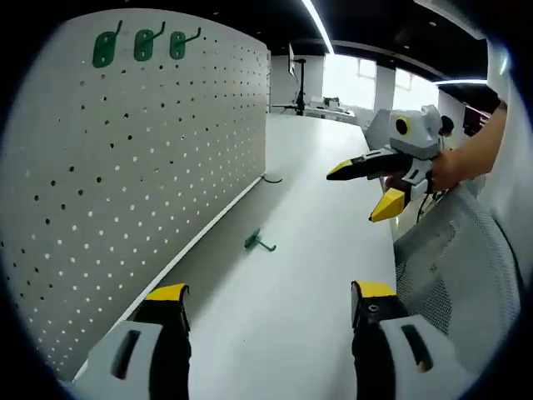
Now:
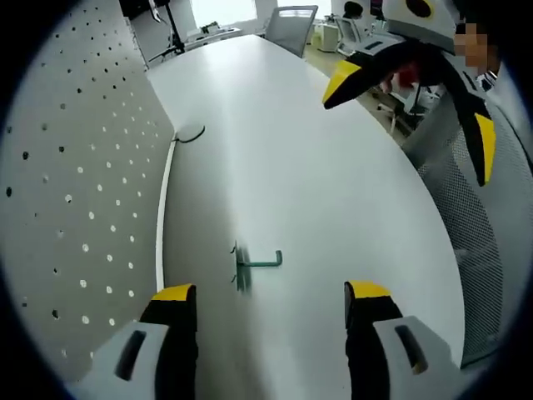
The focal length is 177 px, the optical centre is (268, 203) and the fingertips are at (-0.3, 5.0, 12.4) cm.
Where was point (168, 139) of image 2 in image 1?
[258, 173]
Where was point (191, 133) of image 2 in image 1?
[273, 178]
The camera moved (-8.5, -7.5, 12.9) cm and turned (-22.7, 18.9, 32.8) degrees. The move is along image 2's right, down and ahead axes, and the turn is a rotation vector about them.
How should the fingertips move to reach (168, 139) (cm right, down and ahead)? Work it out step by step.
Same point in image 1: (258, 173)
Lens distortion: too large to triangulate
Estimated depth ≈ 24.1 cm
Right of the camera ≈ -16.4 cm
Down from the camera ≈ -10.4 cm
From the fingertips = (right, down, depth) - fingertips = (-16.4, -10.4, 24.1) - (-0.3, 5.0, 12.4) = (-16.1, -15.4, 11.7) cm
If I closed now, would that point be between the fingertips? no
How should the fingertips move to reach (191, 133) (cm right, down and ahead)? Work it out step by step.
Same point in image 1: (273, 178)
Lens distortion: too large to triangulate
Estimated depth ≈ 26.8 cm
Right of the camera ≈ -13.3 cm
Down from the camera ≈ -12.0 cm
From the fingertips = (right, down, depth) - fingertips = (-13.3, -12.0, 26.8) - (-0.3, 5.0, 12.4) = (-13.0, -17.0, 14.4) cm
If I closed now, would that point be between the fingertips? no
